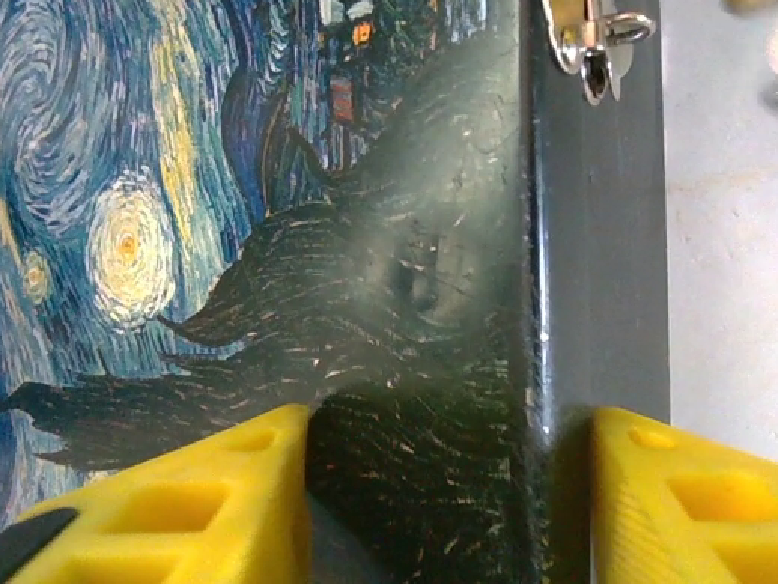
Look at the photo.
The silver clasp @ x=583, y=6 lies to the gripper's right.
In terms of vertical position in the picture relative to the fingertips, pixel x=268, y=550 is further down.
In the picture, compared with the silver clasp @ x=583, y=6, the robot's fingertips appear lower.
